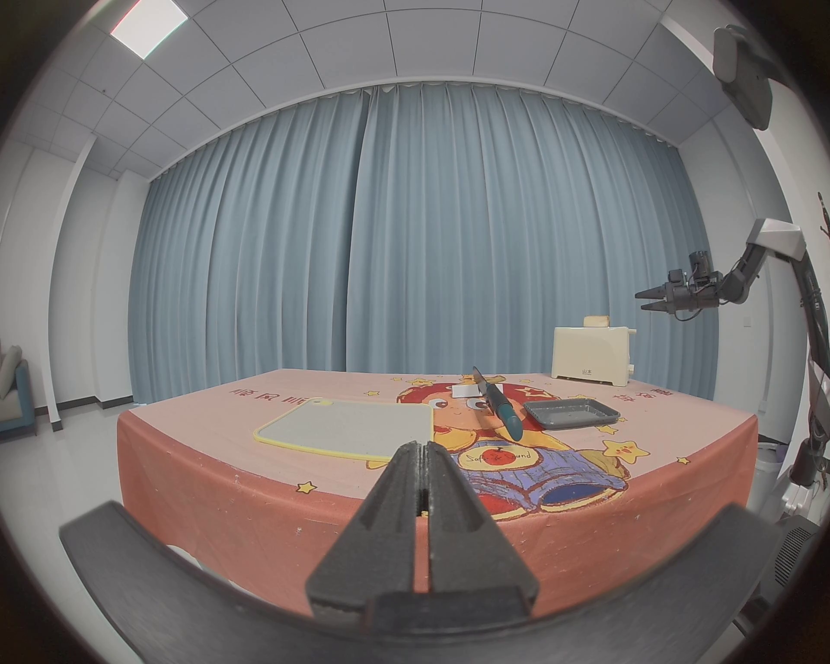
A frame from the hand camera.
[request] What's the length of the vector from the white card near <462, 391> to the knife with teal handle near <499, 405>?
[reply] 22.6 centimeters or so.
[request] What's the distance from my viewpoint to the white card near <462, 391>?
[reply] Somewhere near 50.6 centimeters.
